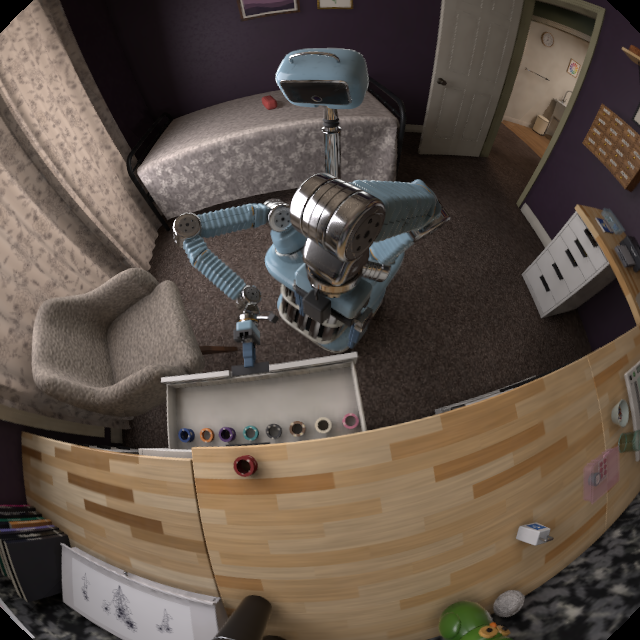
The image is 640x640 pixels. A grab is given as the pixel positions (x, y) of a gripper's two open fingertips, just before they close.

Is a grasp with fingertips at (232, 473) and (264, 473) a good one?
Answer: Yes

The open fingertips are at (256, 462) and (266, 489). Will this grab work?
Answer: No

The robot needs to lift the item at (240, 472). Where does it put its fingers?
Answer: [[241, 451], [253, 478]]

